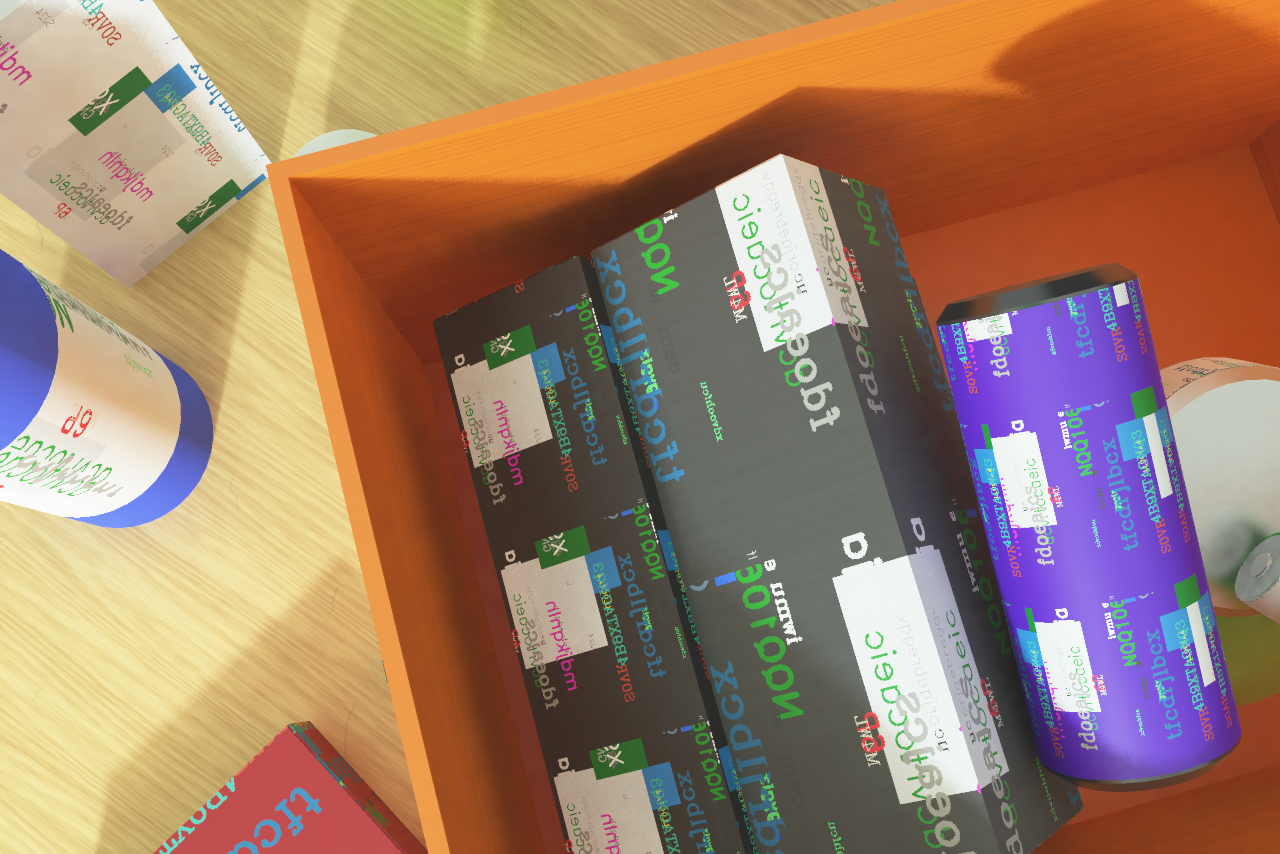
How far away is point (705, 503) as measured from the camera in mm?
383

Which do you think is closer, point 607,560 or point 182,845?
point 607,560

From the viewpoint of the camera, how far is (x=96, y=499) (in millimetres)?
490

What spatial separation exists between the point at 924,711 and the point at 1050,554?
5.2 centimetres

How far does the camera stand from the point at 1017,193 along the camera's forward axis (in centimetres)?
55.2

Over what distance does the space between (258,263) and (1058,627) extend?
377 mm

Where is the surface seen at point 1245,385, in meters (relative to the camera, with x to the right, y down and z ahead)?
(0.196, -0.013, 0.428)

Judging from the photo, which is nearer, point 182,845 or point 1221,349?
point 182,845

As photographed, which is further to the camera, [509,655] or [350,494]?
[509,655]

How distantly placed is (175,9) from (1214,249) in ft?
1.539

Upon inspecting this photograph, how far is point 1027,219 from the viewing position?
57.1 cm

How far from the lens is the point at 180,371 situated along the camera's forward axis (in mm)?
545

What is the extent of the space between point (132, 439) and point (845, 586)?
10.61 inches

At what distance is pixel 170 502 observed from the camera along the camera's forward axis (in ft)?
1.782

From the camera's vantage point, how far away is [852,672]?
1.170 ft

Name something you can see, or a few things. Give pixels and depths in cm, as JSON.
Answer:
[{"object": "can", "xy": [1091, 529], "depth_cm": 33.4}]

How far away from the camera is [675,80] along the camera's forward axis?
354 mm

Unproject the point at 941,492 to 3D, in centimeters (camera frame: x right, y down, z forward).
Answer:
(8.7, 1.9, 38.0)
